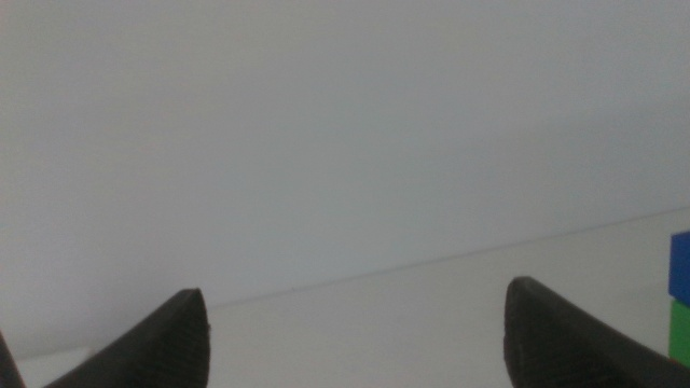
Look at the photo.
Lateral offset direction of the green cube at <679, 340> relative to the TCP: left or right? Right
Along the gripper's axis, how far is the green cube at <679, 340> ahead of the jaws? Approx. 19.2 centimetres
